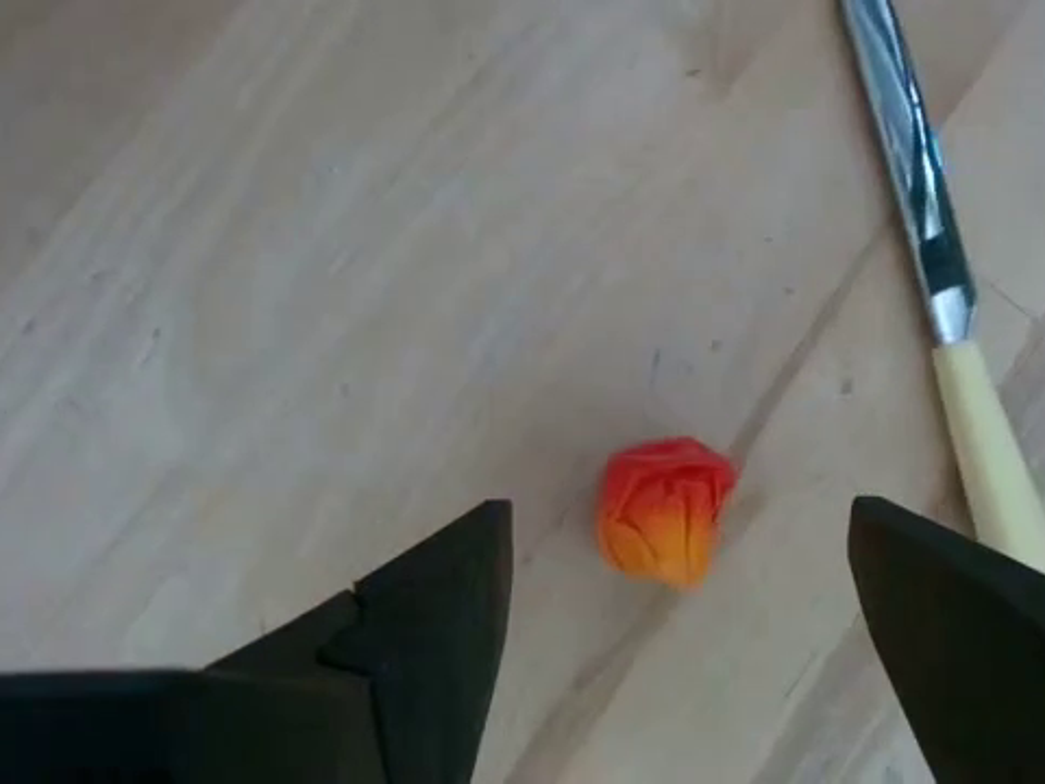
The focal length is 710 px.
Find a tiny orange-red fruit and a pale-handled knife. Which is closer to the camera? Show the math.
Tiny orange-red fruit: at (667, 478), depth ≈ 13.5 cm
Pale-handled knife: at (1002, 491), depth ≈ 15.8 cm
Compare the depths: 13.5 < 15.8
Closer to the camera: tiny orange-red fruit
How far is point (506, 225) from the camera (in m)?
0.15
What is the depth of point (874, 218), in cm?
16.6
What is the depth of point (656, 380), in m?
0.16
